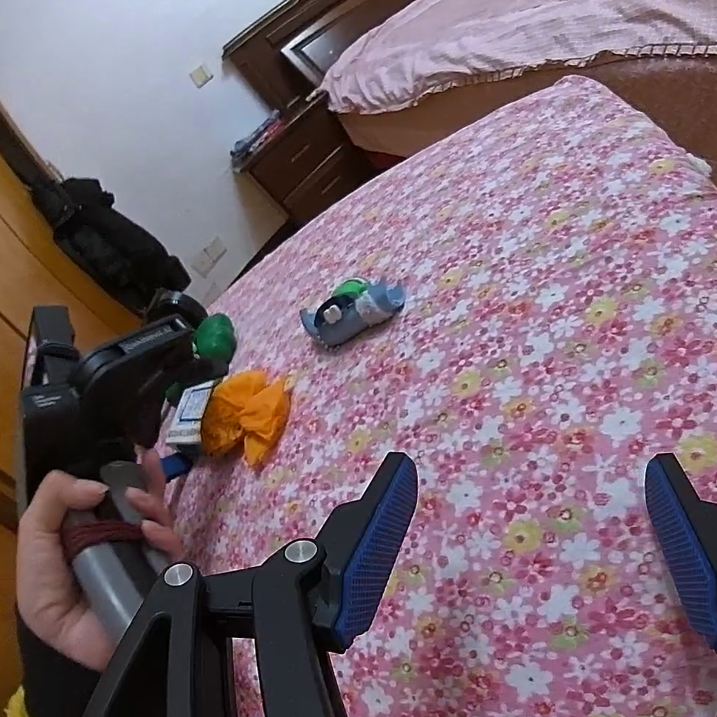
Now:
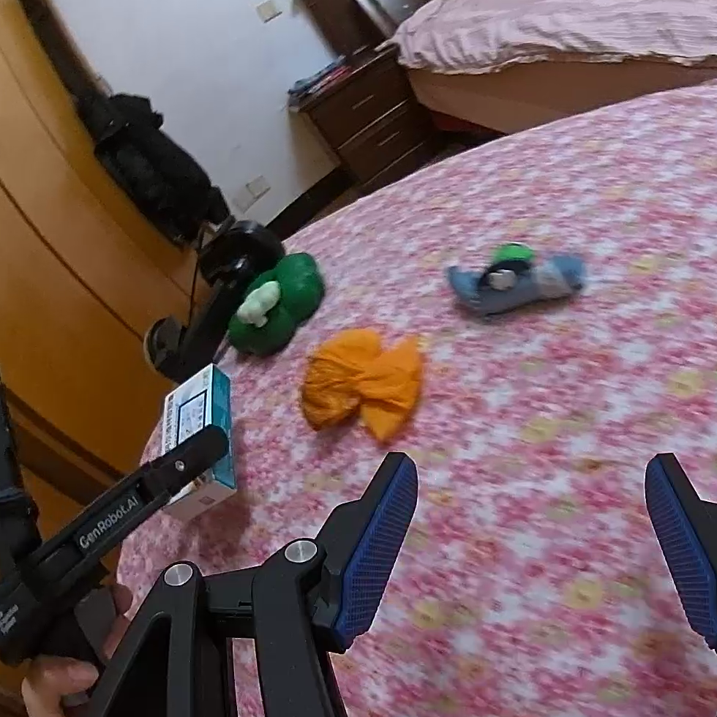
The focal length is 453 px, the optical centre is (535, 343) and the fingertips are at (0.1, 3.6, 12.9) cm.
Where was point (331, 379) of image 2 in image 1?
[222, 414]
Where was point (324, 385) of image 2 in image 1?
[216, 420]
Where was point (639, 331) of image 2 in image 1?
[435, 341]
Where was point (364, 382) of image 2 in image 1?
[243, 417]
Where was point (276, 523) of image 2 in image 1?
[198, 546]
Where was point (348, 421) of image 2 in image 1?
[235, 450]
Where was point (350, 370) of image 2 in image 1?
[235, 407]
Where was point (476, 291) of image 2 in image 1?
[317, 328]
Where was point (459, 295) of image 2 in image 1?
[310, 333]
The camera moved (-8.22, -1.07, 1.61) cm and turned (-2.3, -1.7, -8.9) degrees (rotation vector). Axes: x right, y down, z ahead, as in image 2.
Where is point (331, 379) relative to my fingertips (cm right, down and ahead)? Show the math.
In image 1: (222, 414)
Lens distortion: too large to triangulate
Depth ≈ 21.0 cm
Right of the camera ≈ -10.2 cm
Down from the camera ≈ 1.8 cm
From the fingertips = (right, down, depth) − fingertips = (-10.2, 1.8, 21.0) − (0.1, 3.6, 12.9) = (-10.3, -1.8, 8.1) cm
Between the fingers? no
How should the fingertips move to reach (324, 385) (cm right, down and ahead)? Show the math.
In image 1: (216, 420)
Lens distortion: too large to triangulate
Depth ≈ 20.7 cm
Right of the camera ≈ -10.5 cm
Down from the camera ≈ 2.1 cm
From the fingertips = (right, down, depth) − fingertips = (-10.5, 2.1, 20.7) − (0.1, 3.6, 12.9) = (-10.6, -1.5, 7.8) cm
Between the fingers? no
